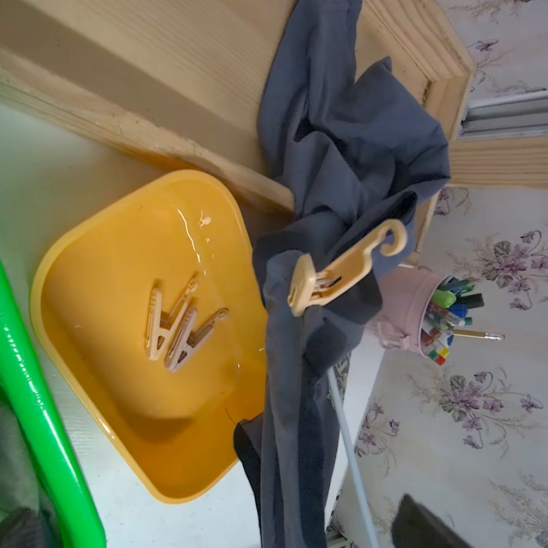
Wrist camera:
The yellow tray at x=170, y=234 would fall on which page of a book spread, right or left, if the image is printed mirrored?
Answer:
right
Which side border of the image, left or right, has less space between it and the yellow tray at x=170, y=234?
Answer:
left
